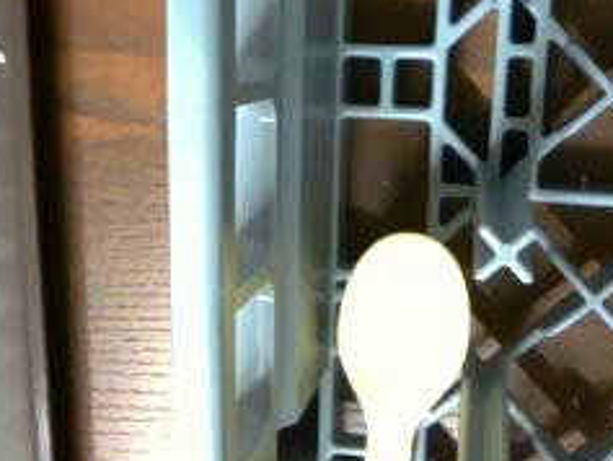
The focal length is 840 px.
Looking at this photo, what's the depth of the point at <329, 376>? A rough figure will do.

241 mm

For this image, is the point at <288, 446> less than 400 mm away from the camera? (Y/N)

Y

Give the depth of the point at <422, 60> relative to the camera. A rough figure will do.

223 mm

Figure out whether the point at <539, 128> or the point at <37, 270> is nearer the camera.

The point at <539, 128>

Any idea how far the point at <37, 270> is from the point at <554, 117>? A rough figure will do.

164 mm

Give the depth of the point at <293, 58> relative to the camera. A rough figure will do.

186 mm

